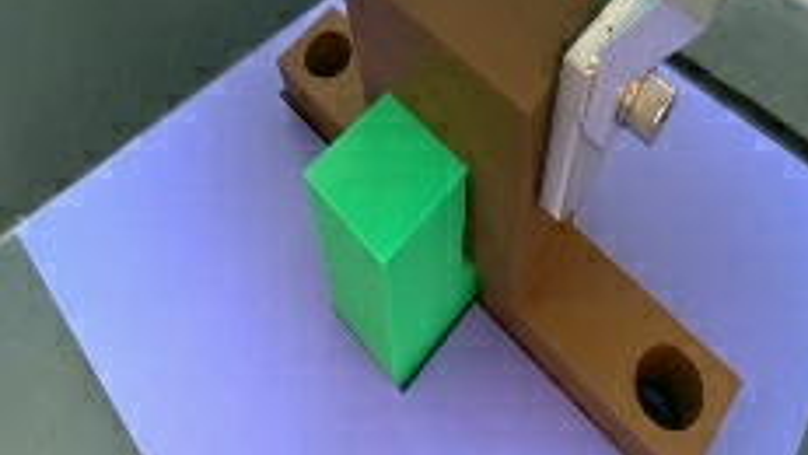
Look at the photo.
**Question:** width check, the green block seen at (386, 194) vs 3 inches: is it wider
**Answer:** no

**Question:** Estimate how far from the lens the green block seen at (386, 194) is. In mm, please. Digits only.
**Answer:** 136

